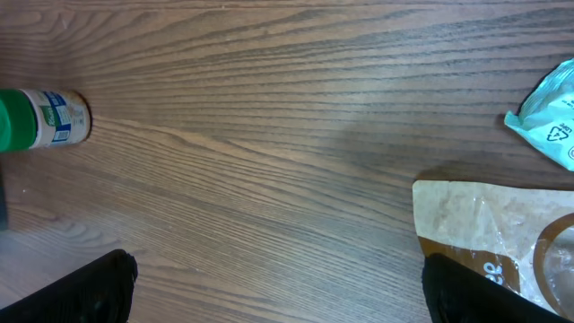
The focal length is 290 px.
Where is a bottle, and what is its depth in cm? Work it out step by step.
Location: (45, 119)
Opposite edges: (45, 91), (45, 146)
Span in pixels = 146 − 91 = 55 px
True span ≈ 6.3 cm
Depth = focal length × true span / span in pixels = 290 × 6.3 / 55 = 33.2 cm
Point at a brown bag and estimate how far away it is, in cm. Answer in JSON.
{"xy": [502, 233], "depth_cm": 18.4}
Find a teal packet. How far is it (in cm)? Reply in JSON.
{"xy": [549, 111], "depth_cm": 17.3}
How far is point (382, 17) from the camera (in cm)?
21.8
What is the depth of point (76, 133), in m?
0.353
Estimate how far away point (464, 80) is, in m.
0.205
